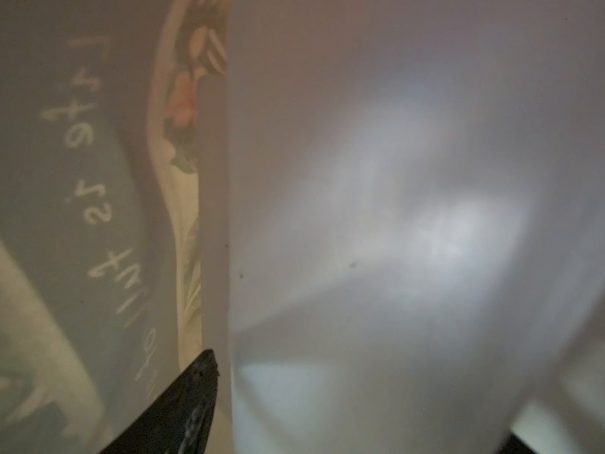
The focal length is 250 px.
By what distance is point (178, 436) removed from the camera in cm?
7.7

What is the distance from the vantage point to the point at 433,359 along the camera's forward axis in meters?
0.099

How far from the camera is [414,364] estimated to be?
0.103m

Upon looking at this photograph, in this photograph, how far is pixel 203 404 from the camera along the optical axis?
0.091m

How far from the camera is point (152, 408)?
0.072m

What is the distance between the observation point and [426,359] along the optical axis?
100 mm

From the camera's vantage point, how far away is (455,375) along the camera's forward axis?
0.094 meters

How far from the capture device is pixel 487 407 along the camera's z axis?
89 mm

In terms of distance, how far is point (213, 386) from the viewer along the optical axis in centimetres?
9.9
